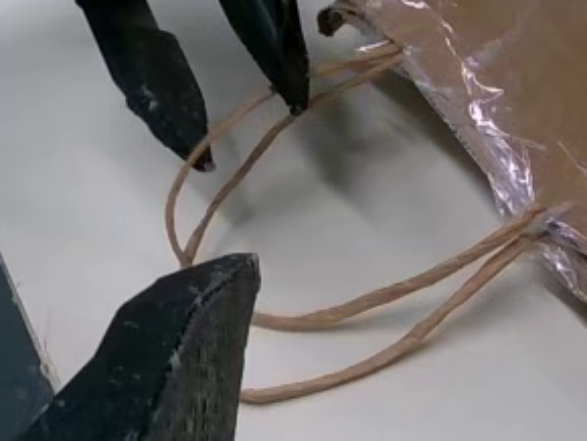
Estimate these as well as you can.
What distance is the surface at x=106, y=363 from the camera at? Somewhere near 7.3 cm.
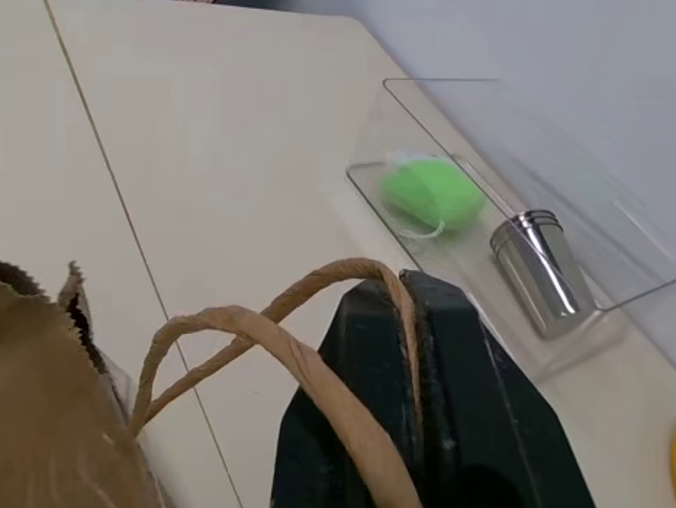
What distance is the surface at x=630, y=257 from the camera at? Somewhere near 53.5 cm.
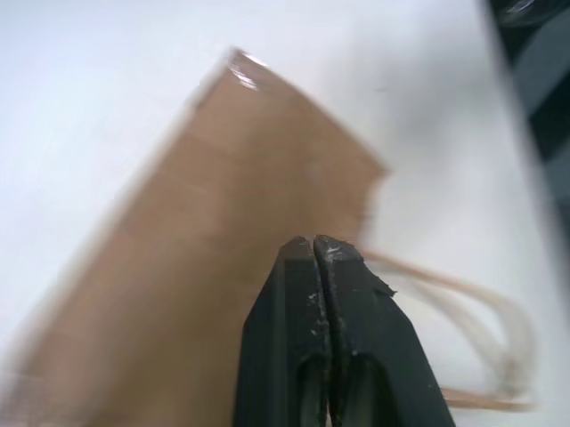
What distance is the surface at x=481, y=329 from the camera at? Somewhere near 19.3 cm.
